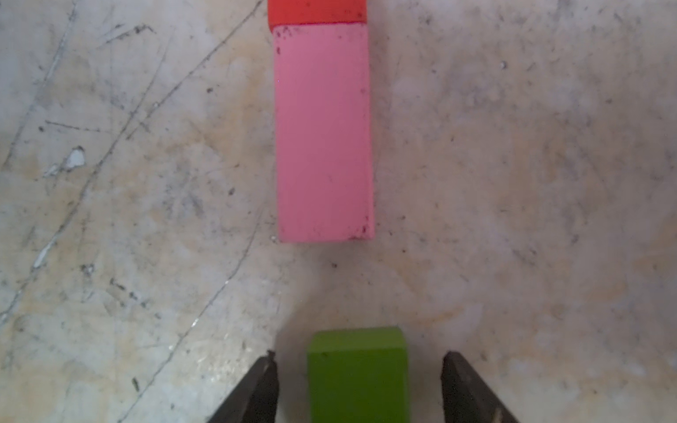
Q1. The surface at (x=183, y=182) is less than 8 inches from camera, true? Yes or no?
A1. Yes

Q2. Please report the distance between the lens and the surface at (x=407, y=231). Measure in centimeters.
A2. Approximately 10.1 centimeters.

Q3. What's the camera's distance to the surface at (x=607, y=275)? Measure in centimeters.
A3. About 9.6 centimeters from the camera.

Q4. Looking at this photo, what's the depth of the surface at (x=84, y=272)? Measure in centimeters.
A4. Its depth is about 10.6 centimeters.

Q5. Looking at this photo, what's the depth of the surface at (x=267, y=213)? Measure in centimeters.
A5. About 10.4 centimeters from the camera.

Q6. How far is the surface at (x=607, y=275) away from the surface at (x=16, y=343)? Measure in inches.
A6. About 8.0 inches apart.

